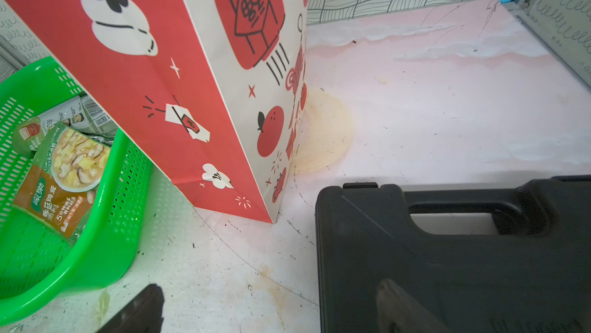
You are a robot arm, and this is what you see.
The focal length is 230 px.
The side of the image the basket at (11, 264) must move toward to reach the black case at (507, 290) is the right.
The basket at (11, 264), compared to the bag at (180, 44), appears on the left side in the image.
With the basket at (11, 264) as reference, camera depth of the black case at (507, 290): closer.
